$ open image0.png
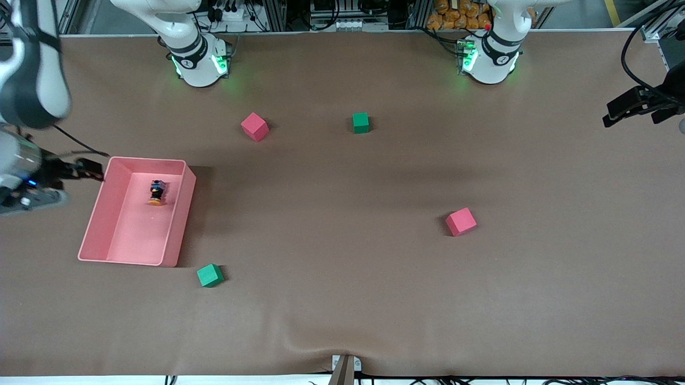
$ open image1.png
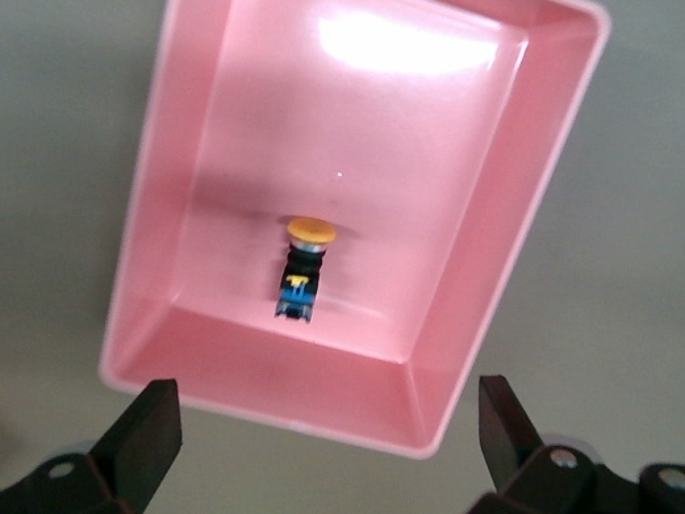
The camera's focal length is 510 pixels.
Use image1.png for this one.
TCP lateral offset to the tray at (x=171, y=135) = 0.115 metres to the left
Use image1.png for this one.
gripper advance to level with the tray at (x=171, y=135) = 0.187 metres
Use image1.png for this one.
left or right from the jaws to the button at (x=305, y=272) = Left
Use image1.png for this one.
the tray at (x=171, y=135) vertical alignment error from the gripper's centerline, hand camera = 0.083 metres up
